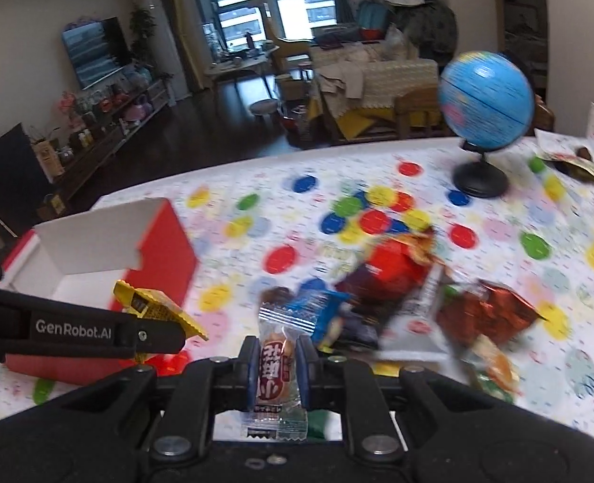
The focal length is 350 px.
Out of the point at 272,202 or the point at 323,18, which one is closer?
the point at 272,202

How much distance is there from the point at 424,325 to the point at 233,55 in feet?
12.623

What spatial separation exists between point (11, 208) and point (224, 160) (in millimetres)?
1571

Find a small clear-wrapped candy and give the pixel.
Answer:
[276, 375]

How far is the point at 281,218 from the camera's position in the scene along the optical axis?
20.23 inches

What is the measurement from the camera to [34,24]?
6.749 ft

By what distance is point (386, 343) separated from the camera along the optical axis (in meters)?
0.302

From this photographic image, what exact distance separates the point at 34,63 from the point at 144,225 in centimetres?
310.2

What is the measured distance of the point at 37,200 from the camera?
1.944m

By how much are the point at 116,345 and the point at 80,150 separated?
3169 mm

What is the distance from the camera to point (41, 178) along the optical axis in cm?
199.2

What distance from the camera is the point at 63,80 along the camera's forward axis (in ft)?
8.315

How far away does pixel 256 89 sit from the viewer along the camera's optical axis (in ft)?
12.604

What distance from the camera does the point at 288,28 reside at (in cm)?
421.1

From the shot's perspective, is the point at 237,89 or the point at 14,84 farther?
the point at 237,89

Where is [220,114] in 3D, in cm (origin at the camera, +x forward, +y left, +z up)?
(344.0, 78.1, 131.7)

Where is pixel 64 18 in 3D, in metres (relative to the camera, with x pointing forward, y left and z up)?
(2.419, 2.254, 2.280)

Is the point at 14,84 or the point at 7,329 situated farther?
the point at 14,84
